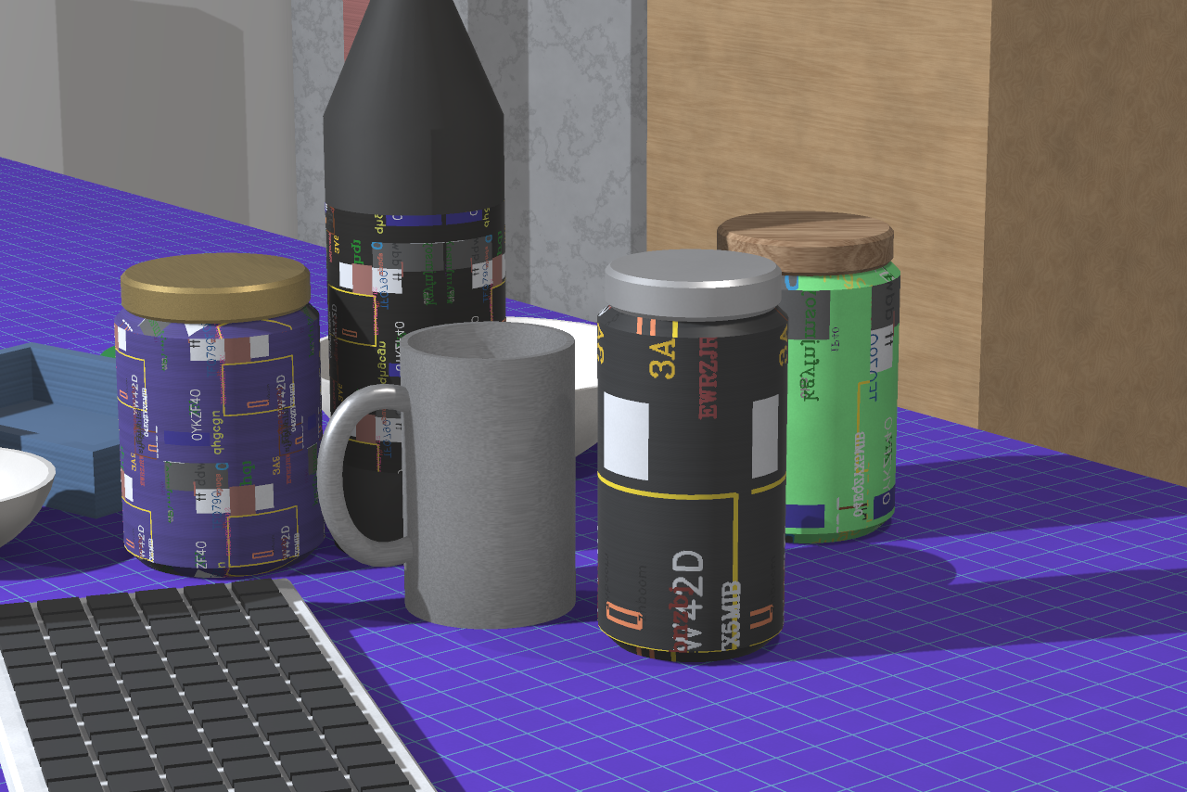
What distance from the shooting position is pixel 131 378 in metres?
1.15

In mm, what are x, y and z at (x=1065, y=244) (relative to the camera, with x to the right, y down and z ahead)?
(474, -152, 2788)

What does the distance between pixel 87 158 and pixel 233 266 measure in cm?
359.4

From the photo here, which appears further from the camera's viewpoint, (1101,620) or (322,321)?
(322,321)

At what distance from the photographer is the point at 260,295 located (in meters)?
1.13

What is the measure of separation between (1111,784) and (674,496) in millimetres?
198

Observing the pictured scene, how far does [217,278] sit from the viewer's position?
45.17 inches

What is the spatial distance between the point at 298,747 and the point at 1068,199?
1966mm

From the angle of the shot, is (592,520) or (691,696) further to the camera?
(592,520)

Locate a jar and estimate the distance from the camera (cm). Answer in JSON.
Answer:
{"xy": [219, 414], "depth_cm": 113.6}

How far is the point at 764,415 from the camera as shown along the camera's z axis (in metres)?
1.04

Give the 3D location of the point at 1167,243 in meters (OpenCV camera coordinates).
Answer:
(0.596, -0.159, 2.884)

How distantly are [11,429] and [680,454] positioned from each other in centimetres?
38.6

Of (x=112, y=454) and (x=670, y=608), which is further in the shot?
(x=112, y=454)

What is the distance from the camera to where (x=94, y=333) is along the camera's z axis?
1.61 meters

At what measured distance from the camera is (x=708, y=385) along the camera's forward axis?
3.358 ft

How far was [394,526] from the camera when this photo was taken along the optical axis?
46.20 inches

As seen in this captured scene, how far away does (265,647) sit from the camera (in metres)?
1.03
